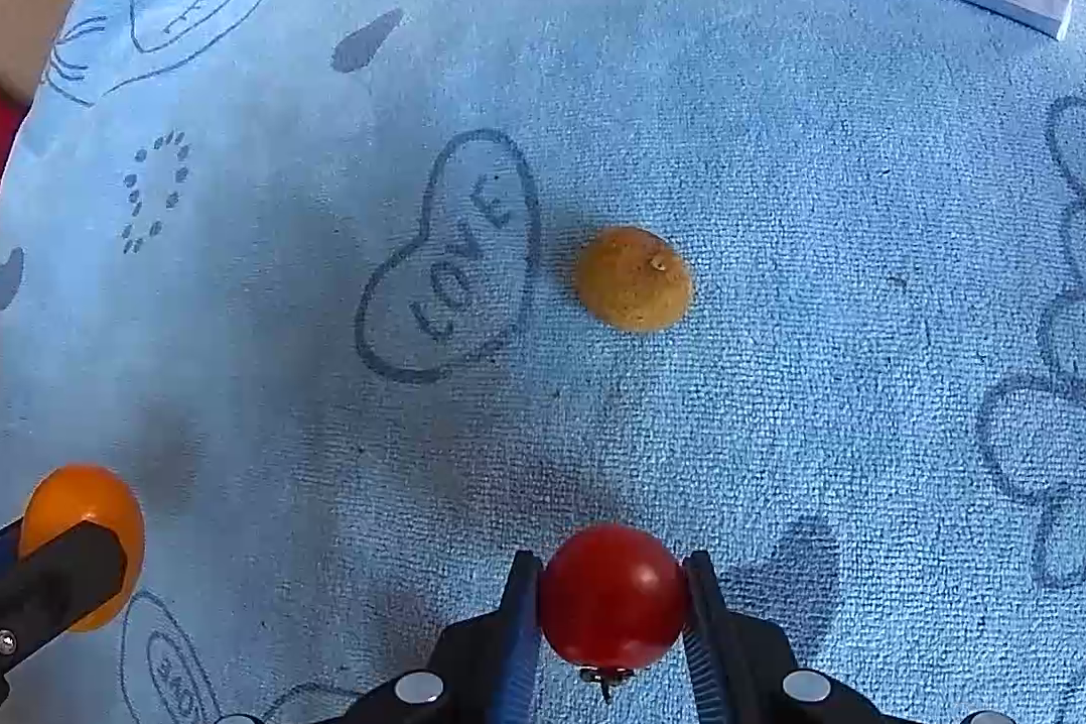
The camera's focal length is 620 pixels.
Q1. Set the gripper width for the small red tomato: how wide is it?
A1. 29 mm.

Q2. Set the gripper width for the small brown fruit near (633, 281): how wide is it?
A2. 28 mm.

